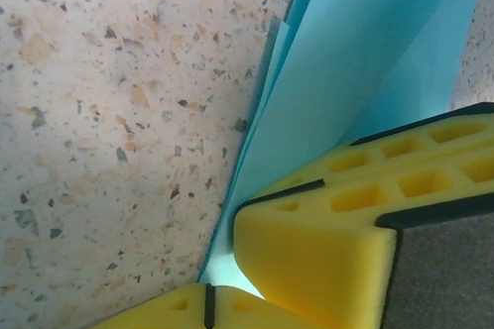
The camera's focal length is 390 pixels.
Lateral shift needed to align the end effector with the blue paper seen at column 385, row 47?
right by 2.0 in
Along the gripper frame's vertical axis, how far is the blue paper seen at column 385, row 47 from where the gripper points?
up by 2.1 in
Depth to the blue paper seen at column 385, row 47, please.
4.5 in
